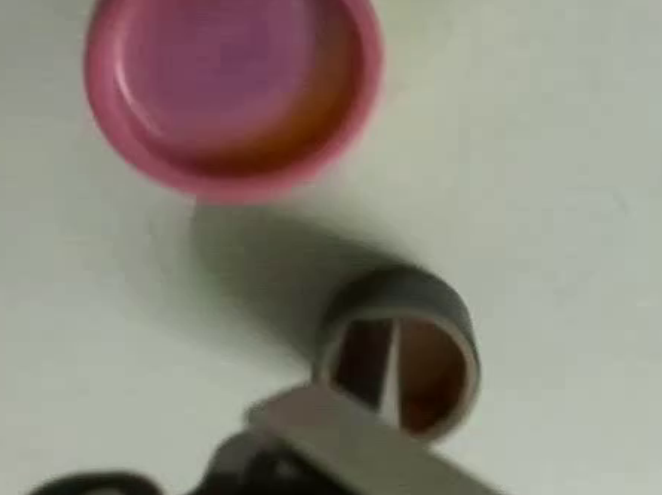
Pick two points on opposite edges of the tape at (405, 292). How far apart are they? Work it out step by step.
Actual span ≈ 4.7 cm
Opposite edges: (330, 302), (478, 385)
Span in the image = √((478 − 330)² + (385 − 302)²) = 170 px
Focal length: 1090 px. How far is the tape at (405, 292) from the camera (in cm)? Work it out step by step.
Depth = focal length × actual span ÷ span in the image = 1090 × 4.7 ÷ 170 = 30.1 cm
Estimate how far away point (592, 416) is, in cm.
33.3
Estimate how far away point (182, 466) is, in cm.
32.5
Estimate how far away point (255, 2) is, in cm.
18.7
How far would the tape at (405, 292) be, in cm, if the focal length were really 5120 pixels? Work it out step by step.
Depth = focal length × actual span ÷ span in the image = 5120 × 4.7 ÷ 170 = 141.6 cm
